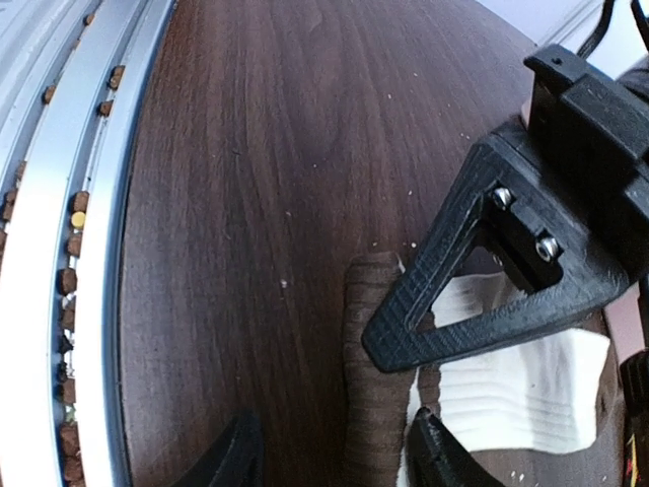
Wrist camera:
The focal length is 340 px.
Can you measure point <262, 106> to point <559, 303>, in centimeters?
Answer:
14 cm
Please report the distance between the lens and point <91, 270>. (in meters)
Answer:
0.09 m
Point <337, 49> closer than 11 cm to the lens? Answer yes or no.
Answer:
No
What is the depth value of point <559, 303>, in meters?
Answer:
0.08 m
